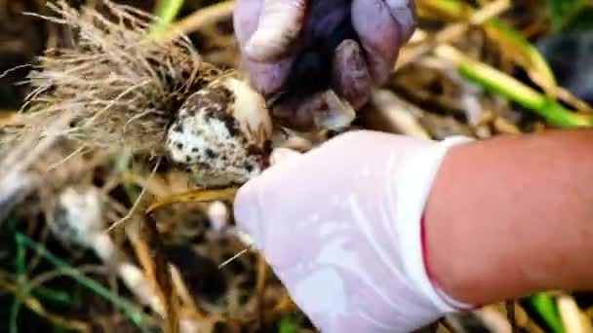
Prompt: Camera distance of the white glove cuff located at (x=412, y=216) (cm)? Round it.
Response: 63

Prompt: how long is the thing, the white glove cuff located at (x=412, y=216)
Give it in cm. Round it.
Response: 7

